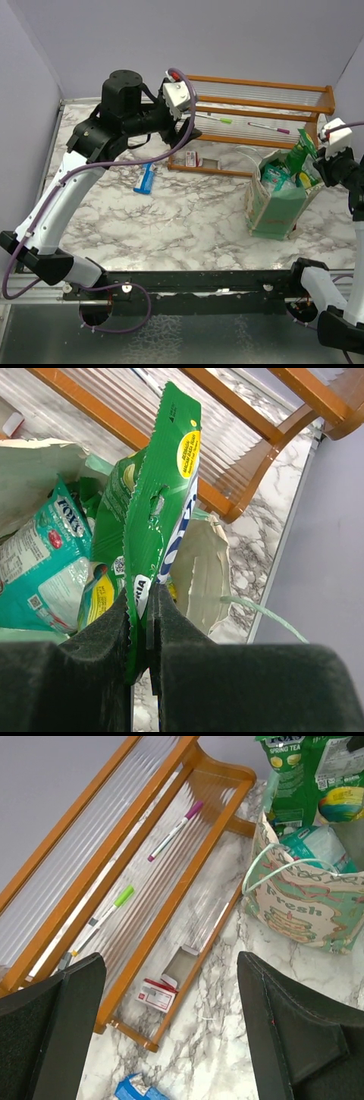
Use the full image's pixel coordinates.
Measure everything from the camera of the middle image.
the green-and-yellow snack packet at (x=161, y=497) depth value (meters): 0.131
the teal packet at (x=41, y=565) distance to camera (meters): 0.267
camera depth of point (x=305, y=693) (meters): 0.032
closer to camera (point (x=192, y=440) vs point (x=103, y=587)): point (x=192, y=440)
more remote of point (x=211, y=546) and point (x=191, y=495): point (x=211, y=546)
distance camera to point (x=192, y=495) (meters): 0.149
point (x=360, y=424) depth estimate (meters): 0.223
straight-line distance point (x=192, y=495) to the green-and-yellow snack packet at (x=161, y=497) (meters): 0.024
